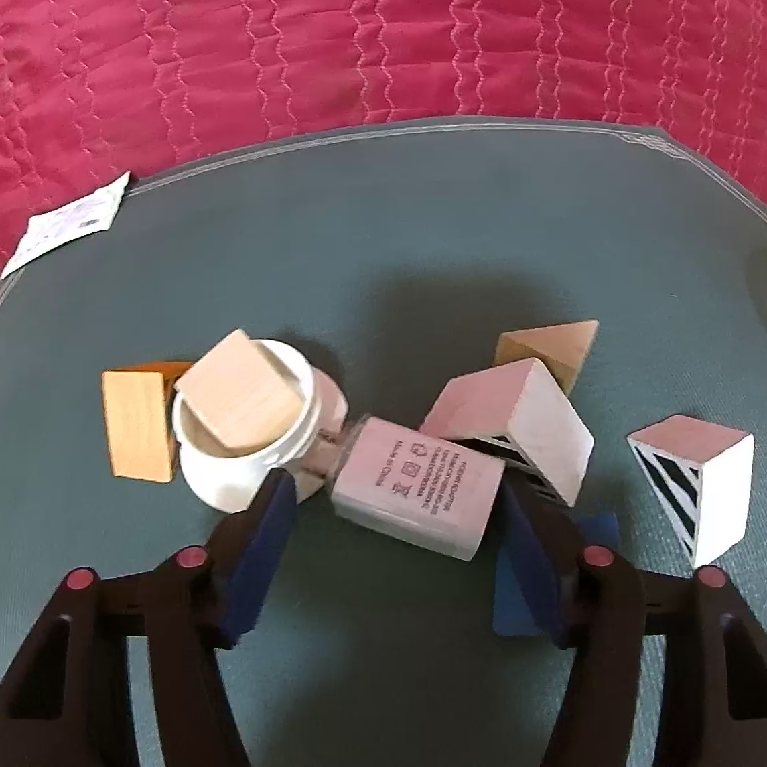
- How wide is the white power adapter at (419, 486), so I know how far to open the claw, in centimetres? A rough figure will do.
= 3
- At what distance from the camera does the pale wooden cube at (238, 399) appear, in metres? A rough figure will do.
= 0.13
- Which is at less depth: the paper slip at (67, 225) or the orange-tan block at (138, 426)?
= orange-tan block
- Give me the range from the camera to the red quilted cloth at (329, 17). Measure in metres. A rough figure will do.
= 0.28
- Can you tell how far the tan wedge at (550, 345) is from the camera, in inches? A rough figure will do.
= 5
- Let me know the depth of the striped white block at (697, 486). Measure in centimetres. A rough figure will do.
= 10
